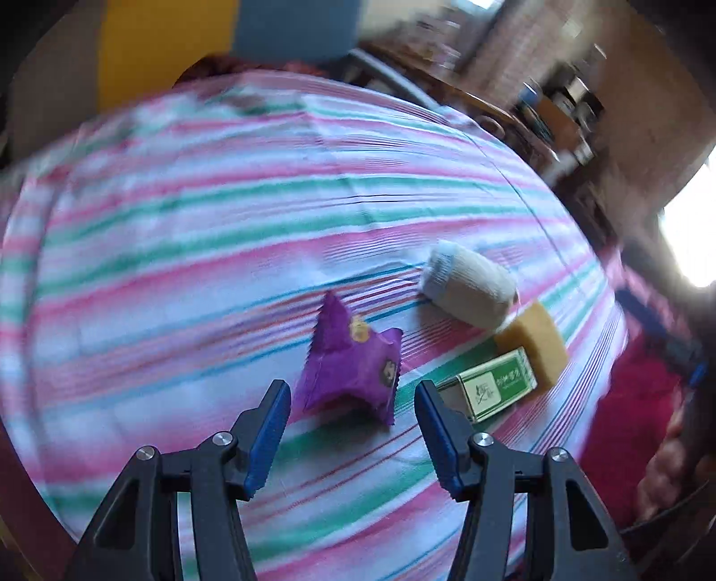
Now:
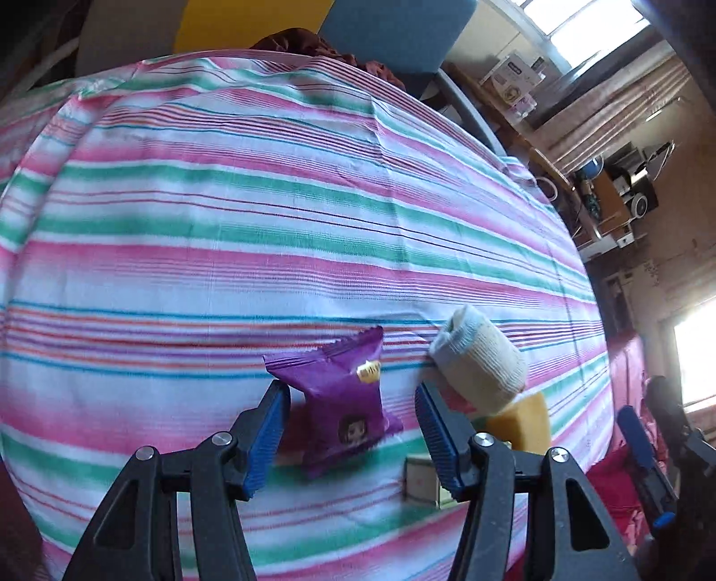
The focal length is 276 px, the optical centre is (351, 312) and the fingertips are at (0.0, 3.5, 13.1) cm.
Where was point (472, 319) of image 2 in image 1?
[447, 248]
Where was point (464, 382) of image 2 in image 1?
[460, 308]
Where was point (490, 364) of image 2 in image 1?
[475, 280]
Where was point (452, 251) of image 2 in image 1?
[413, 202]
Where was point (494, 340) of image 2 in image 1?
[473, 260]
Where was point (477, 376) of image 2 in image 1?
[469, 297]
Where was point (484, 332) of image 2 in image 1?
[461, 256]
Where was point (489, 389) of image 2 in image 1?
[484, 306]
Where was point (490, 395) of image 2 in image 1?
[487, 312]
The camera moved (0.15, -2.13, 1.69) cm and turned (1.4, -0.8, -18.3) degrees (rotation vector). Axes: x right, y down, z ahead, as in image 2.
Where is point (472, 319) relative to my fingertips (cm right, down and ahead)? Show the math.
Same point in image 1: (447, 248)
Lens distortion: too large to triangulate
Estimated depth ≈ 16.3 cm
Right of the camera ≈ 7.7 cm
Down from the camera ≈ 0.5 cm
Offset = (right, down, depth) − fingertips = (7.7, 0.5, 16.3) − (0.0, 3.5, 13.1) = (7.7, -3.0, 3.2) cm
Would the fingertips close on that exact spot? no
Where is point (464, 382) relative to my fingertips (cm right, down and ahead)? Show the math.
Same point in image 1: (460, 308)
Lens distortion: too large to triangulate
Estimated depth ≈ 16.0 cm
Right of the camera ≈ 7.1 cm
Down from the camera ≈ 4.5 cm
Offset = (right, down, depth) − fingertips = (7.1, 4.5, 16.0) − (0.0, 3.5, 13.1) = (7.1, 1.0, 2.9) cm
Would the fingertips close on that exact spot? no
